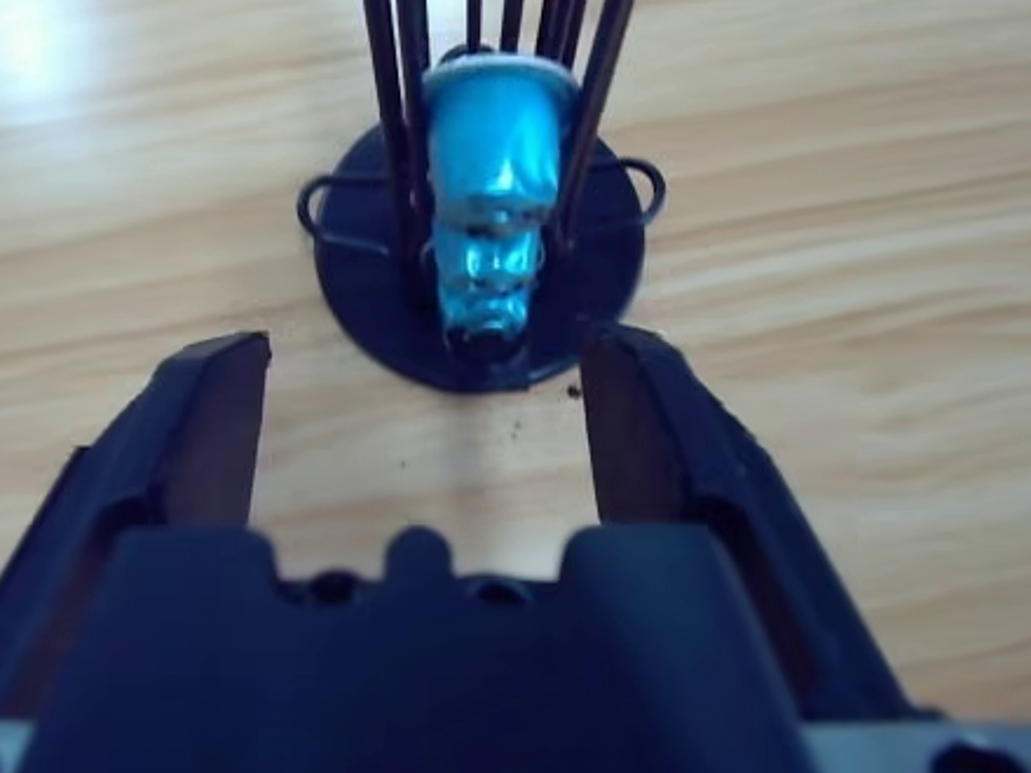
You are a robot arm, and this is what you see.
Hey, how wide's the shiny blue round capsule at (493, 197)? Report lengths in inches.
Roughly 1.0 in.
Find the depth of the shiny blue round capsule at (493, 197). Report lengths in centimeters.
Roughly 13.4 cm.
